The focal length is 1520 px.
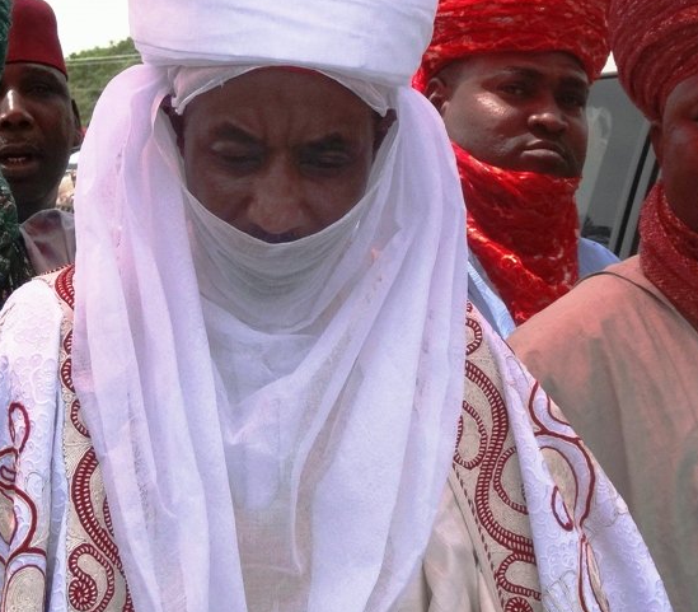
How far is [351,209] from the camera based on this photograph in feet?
7.46

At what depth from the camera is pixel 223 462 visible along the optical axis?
206 cm

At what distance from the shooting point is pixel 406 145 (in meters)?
2.37

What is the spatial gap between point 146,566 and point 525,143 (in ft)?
6.05

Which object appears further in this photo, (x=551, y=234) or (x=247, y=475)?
(x=551, y=234)

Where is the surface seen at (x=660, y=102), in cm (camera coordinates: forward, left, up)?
(285, -58, 38)

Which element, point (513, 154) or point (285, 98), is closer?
point (285, 98)

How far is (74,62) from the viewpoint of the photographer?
13526 mm

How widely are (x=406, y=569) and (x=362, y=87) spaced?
2.38 ft

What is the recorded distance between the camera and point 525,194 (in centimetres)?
348

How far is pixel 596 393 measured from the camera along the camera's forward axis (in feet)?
8.49

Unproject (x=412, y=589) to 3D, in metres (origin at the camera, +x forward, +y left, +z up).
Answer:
(2.14, -0.09, -0.39)

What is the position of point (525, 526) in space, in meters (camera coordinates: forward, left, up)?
(2.18, -0.25, -0.31)

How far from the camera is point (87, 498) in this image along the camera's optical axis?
2029 mm

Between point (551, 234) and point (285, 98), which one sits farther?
point (551, 234)

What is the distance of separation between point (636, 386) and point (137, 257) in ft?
3.06

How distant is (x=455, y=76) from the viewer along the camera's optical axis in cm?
370

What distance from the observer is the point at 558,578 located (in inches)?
83.8

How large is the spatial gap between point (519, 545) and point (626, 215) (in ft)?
8.46

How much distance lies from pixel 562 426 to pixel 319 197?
1.62 feet

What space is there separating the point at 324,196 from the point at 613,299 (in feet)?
2.29
